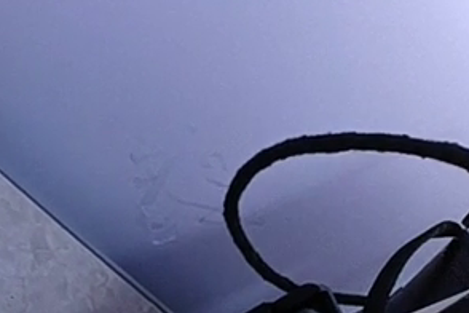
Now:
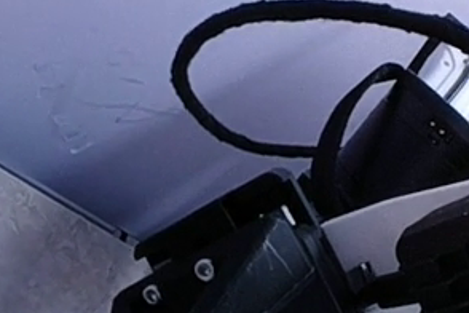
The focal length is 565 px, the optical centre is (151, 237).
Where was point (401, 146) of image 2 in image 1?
[457, 283]
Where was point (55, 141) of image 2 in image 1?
[139, 230]
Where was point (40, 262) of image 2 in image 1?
out of view
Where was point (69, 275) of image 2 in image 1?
out of view
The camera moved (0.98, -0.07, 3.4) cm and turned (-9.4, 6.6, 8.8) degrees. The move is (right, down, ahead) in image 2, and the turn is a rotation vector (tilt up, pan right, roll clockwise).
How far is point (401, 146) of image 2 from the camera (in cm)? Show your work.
In image 1: (457, 283)
Lens distortion: too large to triangulate
Depth by eye ≈ 22.6 cm
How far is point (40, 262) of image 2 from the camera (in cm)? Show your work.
In image 1: out of view, so can't triangulate
Depth by eye ≈ 57.9 cm
